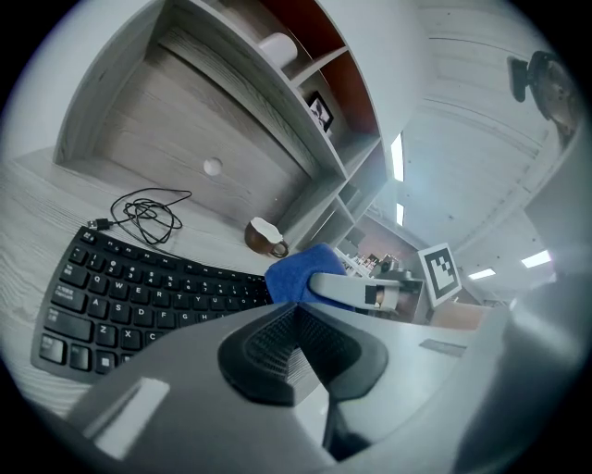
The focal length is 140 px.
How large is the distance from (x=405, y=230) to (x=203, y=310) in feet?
18.87

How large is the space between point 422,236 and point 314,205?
5.30m

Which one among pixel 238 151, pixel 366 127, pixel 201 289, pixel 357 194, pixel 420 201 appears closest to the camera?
pixel 201 289

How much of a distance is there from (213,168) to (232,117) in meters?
0.14

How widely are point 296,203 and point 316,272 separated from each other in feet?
1.30

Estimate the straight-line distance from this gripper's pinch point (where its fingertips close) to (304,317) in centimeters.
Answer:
1.7

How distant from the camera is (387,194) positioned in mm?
3600

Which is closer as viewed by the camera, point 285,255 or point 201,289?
point 201,289

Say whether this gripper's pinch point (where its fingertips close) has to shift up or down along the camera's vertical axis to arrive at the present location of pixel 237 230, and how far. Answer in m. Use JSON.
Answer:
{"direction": "up", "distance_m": 0.064}

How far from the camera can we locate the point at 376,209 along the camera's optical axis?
190.51 inches

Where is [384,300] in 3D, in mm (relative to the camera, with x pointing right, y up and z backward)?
(97, -72, -129)

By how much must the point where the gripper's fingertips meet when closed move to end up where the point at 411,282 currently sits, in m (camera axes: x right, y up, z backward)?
(0.118, 0.001, -0.012)

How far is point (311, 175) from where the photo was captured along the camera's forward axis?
1.616 ft

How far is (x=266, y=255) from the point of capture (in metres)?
0.39

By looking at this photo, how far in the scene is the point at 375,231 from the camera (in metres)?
5.00

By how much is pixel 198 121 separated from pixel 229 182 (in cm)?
18.3

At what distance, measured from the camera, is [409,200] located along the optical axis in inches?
117.28

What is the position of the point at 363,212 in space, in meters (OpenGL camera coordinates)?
(0.321, 0.105, -0.621)

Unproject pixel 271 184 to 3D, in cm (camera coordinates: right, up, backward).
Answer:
(-8.1, 16.7, -44.8)

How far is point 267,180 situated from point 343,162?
0.28 m

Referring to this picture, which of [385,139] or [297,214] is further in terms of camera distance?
[385,139]

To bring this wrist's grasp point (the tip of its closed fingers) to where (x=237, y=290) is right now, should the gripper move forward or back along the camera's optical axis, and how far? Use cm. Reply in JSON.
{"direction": "forward", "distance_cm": 5.9}

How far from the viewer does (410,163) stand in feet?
6.64

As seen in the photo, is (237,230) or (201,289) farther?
(237,230)

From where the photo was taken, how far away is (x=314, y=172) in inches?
19.28

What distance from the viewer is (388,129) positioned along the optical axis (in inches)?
23.64

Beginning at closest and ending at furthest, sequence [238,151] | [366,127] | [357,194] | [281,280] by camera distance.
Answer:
[281,280], [238,151], [366,127], [357,194]
